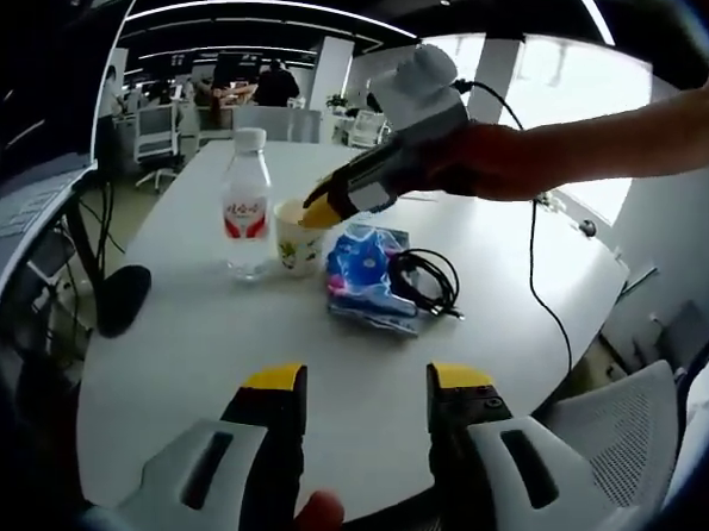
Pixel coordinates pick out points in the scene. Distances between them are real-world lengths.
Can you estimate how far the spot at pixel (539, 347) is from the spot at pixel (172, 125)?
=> ~288.2cm.
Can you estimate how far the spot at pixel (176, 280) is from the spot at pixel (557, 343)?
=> ~55.1cm.
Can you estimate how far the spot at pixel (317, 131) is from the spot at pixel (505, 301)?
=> ~109.9cm.
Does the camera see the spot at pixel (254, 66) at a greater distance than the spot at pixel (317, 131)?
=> Yep.
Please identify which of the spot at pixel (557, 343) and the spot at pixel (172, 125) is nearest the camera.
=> The spot at pixel (557, 343).
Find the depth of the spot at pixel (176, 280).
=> ~25.6cm.
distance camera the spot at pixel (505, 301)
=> ~35.7cm.
